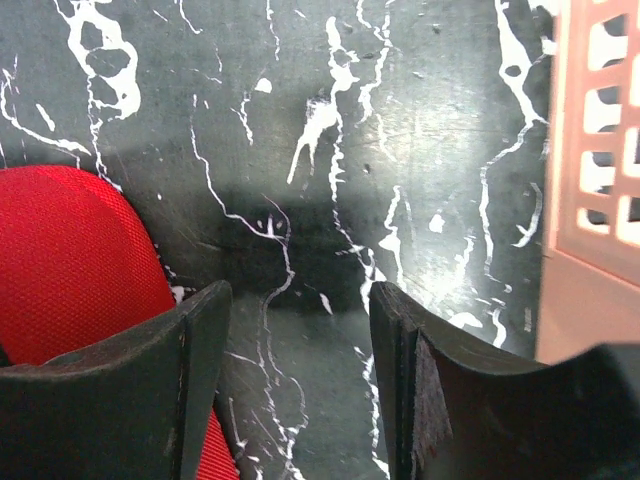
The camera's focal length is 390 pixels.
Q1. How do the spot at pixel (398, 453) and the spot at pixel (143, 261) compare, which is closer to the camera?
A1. The spot at pixel (398, 453)

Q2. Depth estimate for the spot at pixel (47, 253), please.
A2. 125 millimeters

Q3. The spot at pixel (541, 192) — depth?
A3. 163 millimeters

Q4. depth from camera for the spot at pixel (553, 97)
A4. 153 millimeters

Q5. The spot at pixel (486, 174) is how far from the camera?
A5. 162 millimeters

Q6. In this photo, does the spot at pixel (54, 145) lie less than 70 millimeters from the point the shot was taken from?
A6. No

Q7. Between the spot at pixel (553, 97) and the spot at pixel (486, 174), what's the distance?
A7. 38 millimeters

